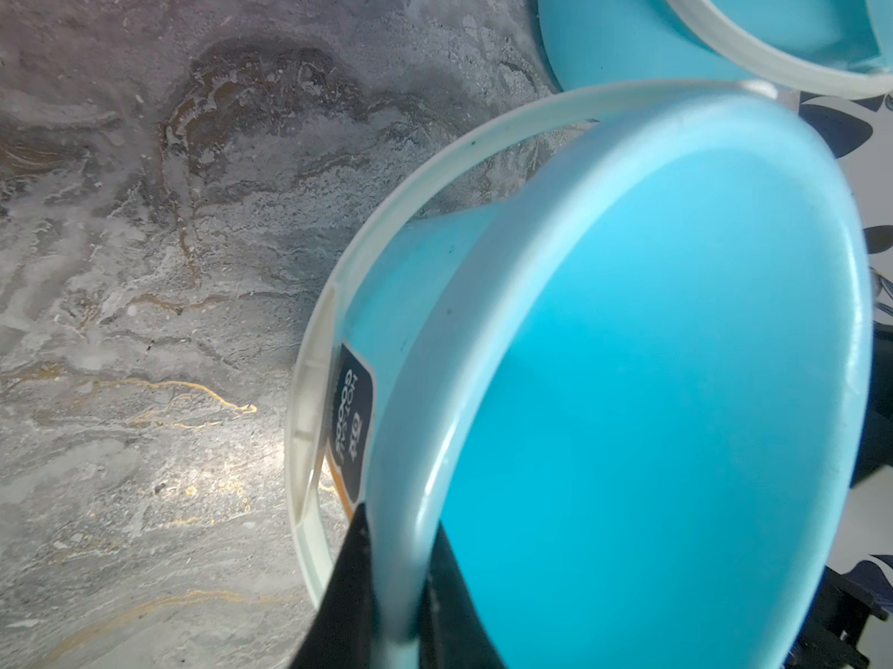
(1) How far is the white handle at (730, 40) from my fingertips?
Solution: 25.7 centimetres.
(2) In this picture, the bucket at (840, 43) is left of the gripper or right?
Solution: Right.
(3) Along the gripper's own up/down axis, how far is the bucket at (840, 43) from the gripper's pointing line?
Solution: 11.5 centimetres up.
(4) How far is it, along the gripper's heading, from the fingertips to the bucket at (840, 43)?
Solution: 14.7 centimetres.
